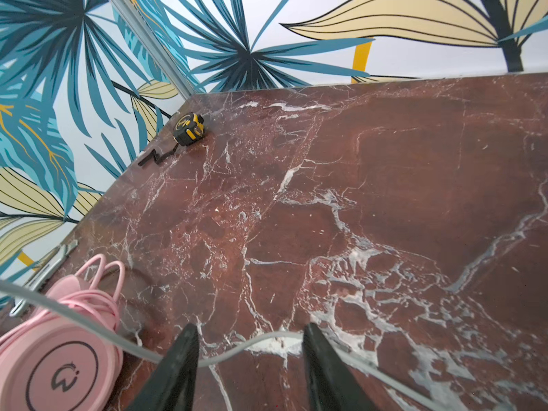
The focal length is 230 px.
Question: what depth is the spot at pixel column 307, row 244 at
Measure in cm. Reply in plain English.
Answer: The camera sees the spot at pixel column 307, row 244 at a depth of 22.7 centimeters.

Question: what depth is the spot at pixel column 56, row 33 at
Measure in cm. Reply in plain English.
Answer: The camera sees the spot at pixel column 56, row 33 at a depth of 44.1 centimeters.

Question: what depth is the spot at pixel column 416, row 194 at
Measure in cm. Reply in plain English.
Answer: The camera sees the spot at pixel column 416, row 194 at a depth of 21.0 centimeters.

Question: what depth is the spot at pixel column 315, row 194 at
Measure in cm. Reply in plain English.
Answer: The camera sees the spot at pixel column 315, row 194 at a depth of 25.4 centimeters.

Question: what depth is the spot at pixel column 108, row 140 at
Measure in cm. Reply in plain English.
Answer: The camera sees the spot at pixel column 108, row 140 at a depth of 56.2 centimeters.

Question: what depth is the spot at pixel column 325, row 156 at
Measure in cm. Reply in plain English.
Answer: The camera sees the spot at pixel column 325, row 156 at a depth of 27.8 centimeters.

